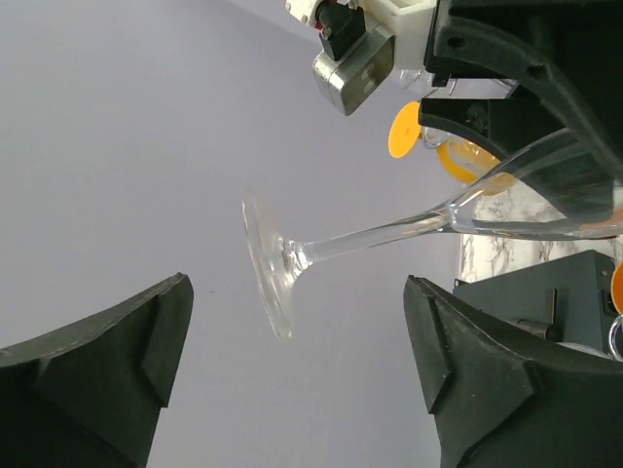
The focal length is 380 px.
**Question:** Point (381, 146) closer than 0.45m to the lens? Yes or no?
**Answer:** no

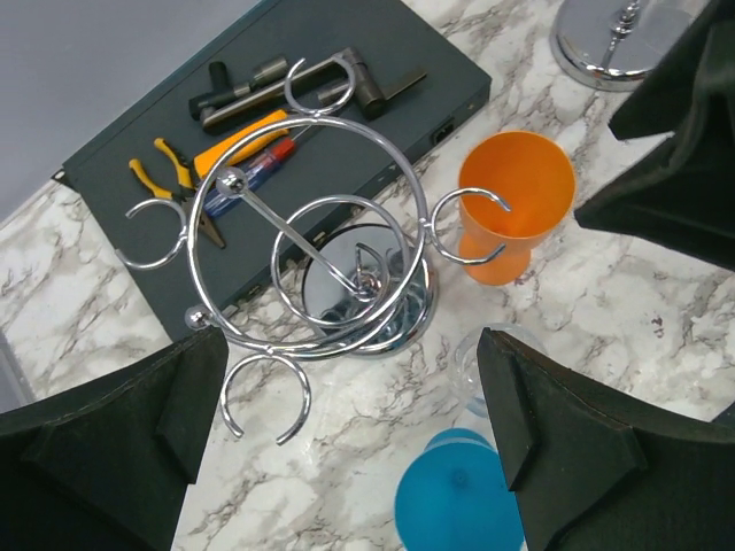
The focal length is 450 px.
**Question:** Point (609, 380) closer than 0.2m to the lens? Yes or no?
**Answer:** no

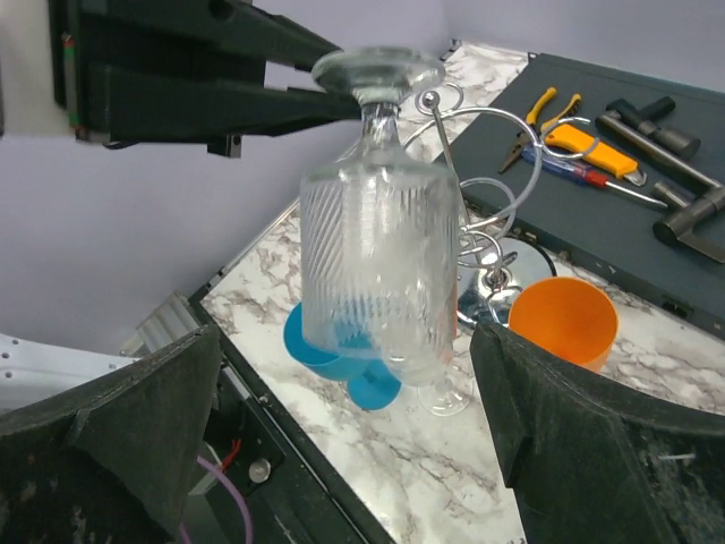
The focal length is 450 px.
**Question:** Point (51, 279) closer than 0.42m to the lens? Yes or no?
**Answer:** no

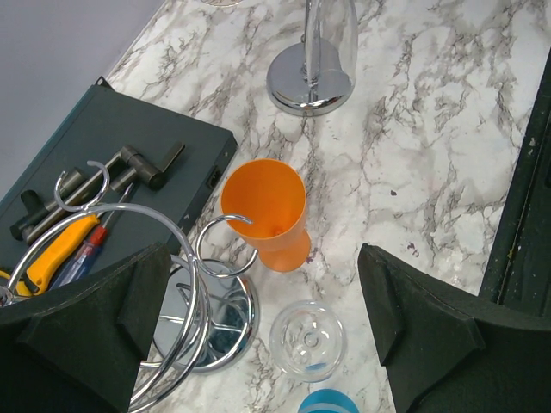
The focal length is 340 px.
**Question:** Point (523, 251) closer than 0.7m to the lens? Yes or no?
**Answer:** yes

